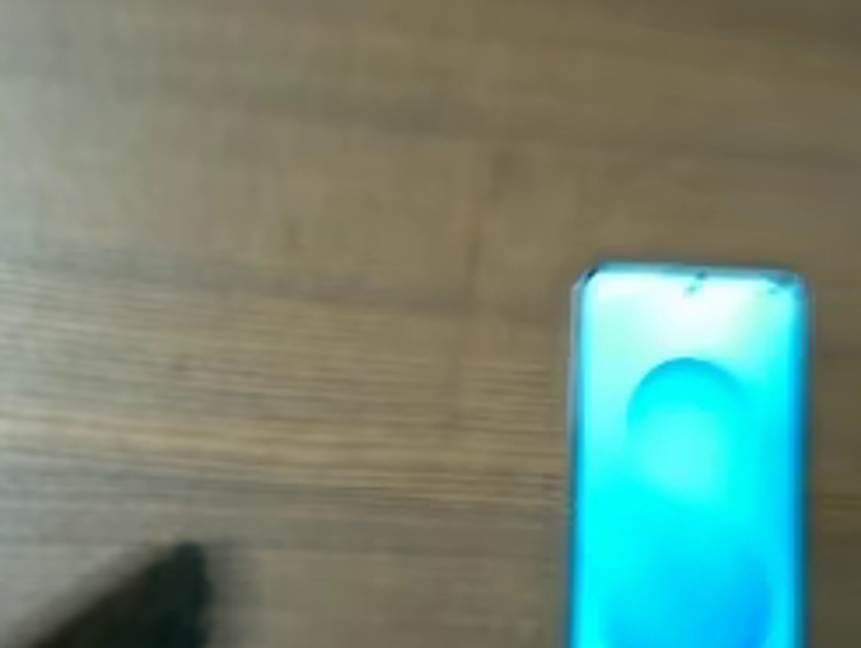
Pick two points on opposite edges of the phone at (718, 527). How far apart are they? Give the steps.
True size ≈ 7.1 cm
Edges: (567, 524), (801, 530)
Size in pixels = √((801 - 567)² + (530 - 524)²) = 234 px
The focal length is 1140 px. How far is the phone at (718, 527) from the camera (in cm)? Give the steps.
Distance = focal length · true size / size in pixels = 1140 · 7.1 / 234 = 34.6 cm
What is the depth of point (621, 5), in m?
0.355
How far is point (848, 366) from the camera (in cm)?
35.5
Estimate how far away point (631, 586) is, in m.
0.322
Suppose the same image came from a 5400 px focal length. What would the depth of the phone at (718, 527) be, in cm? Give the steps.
Distance = focal length · true size / size in pixels = 5400 · 7.1 / 234 = 163.8 cm
